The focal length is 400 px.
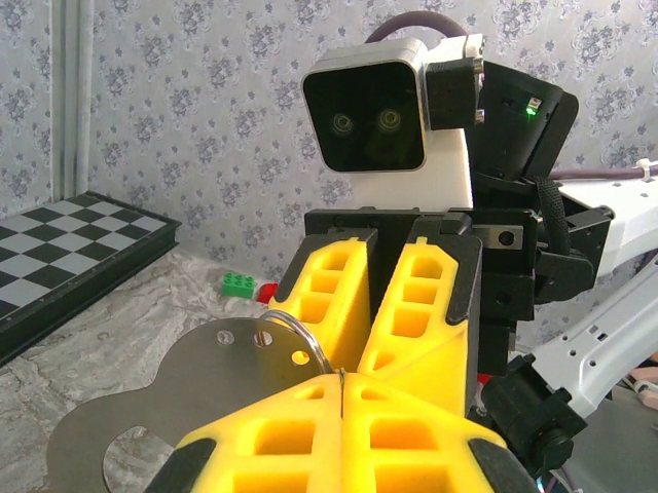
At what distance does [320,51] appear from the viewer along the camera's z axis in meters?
0.616

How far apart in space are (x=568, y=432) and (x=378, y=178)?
359 millimetres

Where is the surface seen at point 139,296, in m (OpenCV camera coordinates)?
(-0.270, 0.068, 0.556)

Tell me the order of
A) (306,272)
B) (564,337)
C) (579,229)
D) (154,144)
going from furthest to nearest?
(154,144) → (564,337) → (579,229) → (306,272)

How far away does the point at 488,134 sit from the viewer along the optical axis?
0.204 metres

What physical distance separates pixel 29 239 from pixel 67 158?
0.255 meters

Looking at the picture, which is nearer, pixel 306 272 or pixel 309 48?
pixel 306 272

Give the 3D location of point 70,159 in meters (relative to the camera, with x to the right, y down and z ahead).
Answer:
(-0.480, -0.159, 0.727)

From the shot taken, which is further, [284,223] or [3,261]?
[284,223]

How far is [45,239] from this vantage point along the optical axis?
1.778 feet

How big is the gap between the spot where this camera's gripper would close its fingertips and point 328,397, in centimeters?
1.7

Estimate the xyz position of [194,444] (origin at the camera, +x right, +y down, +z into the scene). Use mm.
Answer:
(-22, 31, 63)

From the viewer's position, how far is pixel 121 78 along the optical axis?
67.7cm

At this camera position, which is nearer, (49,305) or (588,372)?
(588,372)

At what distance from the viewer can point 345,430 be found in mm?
66

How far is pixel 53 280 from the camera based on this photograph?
47.4 cm

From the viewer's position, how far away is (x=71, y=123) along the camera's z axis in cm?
69.9

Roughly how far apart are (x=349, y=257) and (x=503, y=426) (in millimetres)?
349

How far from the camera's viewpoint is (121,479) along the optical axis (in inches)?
13.53

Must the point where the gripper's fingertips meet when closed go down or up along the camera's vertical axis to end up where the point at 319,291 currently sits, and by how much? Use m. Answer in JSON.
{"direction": "up", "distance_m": 0.020}

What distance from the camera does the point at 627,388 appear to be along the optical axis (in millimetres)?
711

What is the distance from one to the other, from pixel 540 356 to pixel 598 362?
0.050 m

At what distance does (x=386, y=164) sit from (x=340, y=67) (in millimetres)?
39

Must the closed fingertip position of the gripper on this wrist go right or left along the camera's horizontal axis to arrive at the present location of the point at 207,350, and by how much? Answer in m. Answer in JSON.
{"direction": "left", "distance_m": 0.032}

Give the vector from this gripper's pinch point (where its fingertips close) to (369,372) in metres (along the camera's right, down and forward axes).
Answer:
(0.008, -0.004, 0.008)

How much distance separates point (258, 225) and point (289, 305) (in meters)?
0.628

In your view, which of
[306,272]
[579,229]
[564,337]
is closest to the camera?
[306,272]
